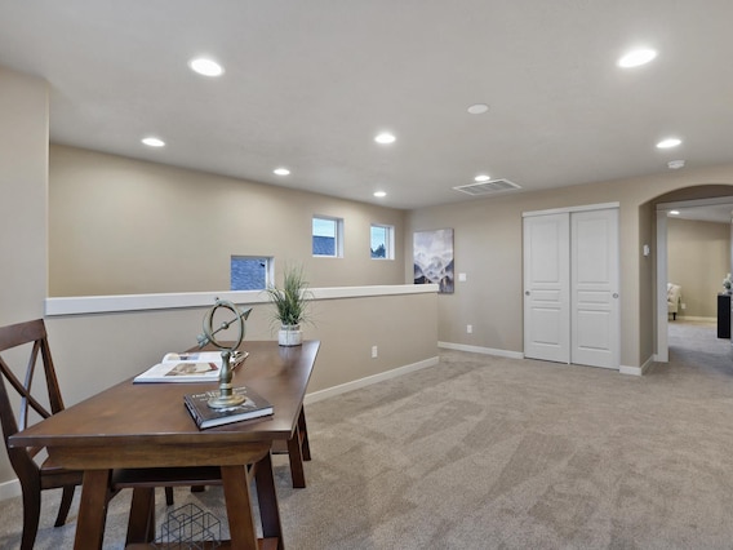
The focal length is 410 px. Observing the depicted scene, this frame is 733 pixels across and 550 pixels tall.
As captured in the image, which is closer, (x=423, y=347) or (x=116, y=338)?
(x=116, y=338)

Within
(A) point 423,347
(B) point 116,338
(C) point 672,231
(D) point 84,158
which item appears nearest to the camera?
(B) point 116,338

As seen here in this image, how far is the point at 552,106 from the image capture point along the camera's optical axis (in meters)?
2.63

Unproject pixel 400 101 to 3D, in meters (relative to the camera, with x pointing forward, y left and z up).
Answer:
(2.61, -0.22, 1.12)

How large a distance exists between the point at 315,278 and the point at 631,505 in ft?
13.8

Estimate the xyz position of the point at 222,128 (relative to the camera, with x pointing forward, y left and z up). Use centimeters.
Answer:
(315, 110, 112)

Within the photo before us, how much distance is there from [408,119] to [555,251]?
10.7 feet

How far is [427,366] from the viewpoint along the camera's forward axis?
4.97 meters

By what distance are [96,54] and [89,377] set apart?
5.92 ft

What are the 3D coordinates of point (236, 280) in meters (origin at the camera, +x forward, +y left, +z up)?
(4.80, 1.50, -0.07)

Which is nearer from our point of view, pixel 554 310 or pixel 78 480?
pixel 78 480

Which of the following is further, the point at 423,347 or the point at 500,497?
the point at 423,347

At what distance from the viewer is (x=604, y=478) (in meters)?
2.25

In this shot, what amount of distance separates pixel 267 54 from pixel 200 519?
2309 millimetres

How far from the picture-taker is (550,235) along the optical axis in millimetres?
5253

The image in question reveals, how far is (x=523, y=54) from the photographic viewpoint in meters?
2.02

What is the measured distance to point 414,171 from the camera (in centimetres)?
436

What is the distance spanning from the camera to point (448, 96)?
252 cm

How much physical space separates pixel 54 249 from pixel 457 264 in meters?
4.87

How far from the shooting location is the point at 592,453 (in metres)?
2.56

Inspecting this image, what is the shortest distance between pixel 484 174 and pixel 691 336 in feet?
18.6

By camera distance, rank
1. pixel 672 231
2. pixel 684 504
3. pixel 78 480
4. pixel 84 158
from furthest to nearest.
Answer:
pixel 672 231, pixel 84 158, pixel 684 504, pixel 78 480

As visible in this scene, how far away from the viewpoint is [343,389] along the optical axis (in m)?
3.94
